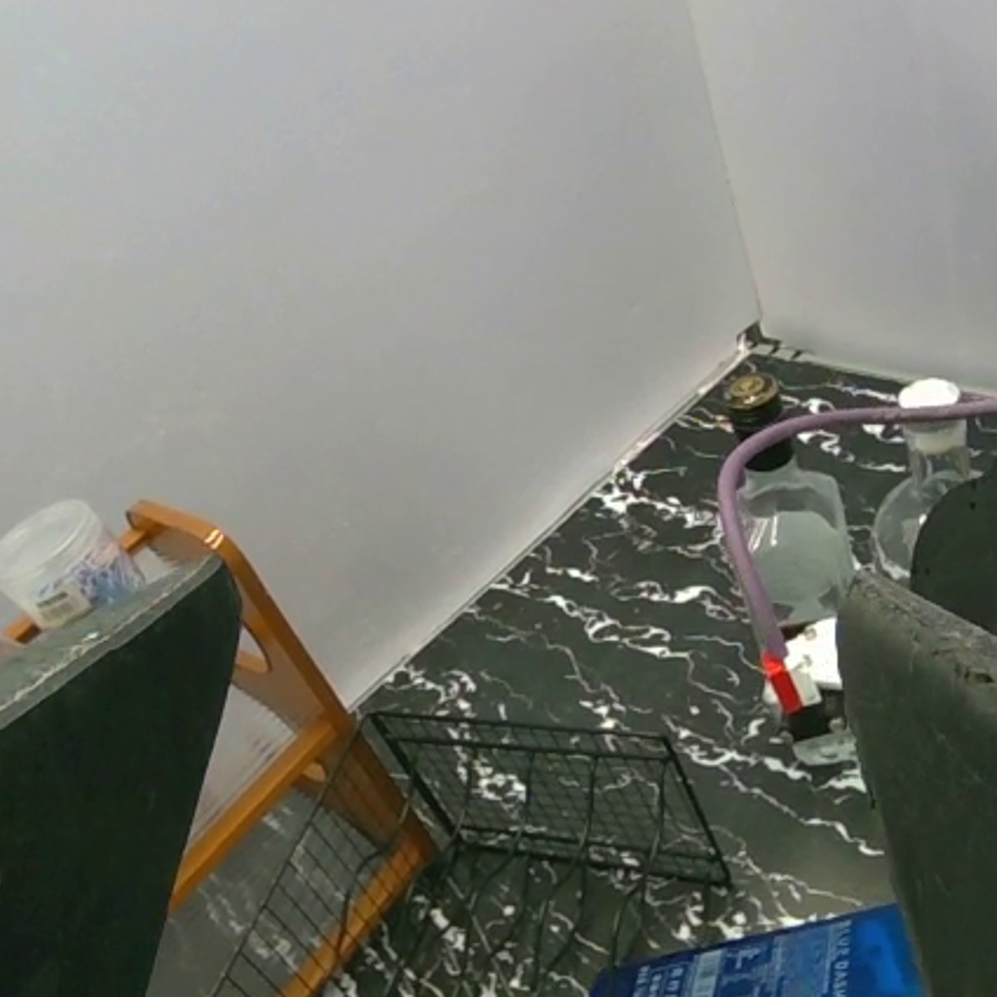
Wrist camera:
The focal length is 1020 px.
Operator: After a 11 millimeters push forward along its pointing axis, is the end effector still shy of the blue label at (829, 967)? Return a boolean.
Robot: true
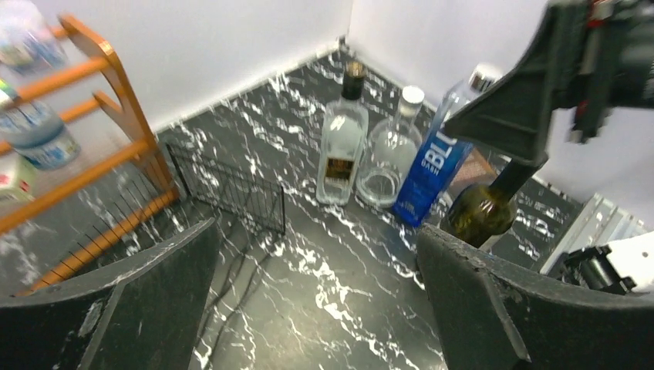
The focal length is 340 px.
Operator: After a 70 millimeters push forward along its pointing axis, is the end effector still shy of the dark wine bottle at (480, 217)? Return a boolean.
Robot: true
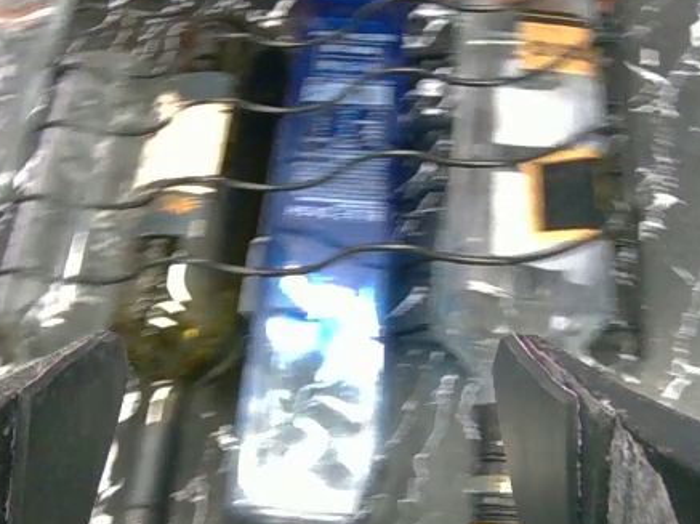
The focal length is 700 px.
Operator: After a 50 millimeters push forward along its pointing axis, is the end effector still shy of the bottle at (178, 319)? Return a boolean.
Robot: true
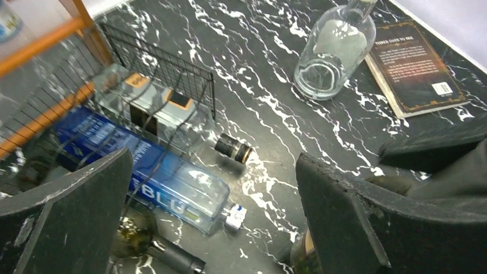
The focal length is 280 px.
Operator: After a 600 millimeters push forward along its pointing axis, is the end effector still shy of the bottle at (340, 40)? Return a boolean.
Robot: false
